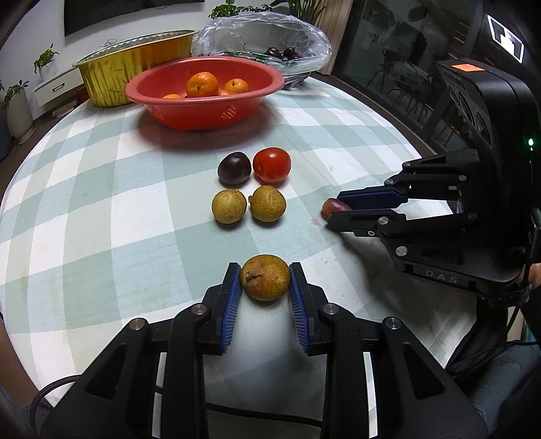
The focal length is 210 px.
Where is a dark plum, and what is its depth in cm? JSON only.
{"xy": [234, 168], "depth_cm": 16.4}
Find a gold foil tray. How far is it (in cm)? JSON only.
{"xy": [135, 68], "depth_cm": 20.1}
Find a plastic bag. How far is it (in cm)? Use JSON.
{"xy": [264, 37], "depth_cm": 33.2}
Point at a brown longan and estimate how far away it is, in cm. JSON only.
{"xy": [265, 277], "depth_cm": 10.4}
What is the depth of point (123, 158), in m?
0.179
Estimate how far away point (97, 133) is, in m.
0.199
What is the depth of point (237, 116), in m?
0.209
